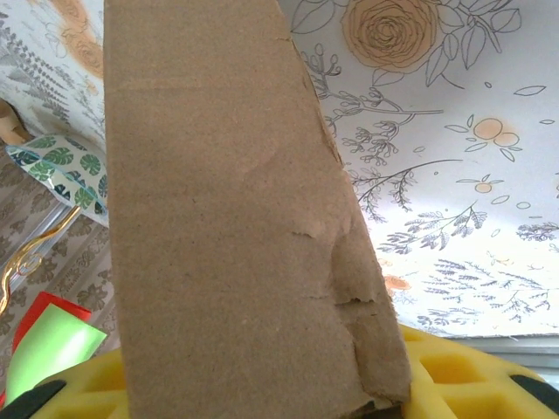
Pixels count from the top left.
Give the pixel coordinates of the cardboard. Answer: (x=226, y=218)
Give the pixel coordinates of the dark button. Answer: Not in this picture.
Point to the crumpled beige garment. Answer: Crumpled beige garment not visible.
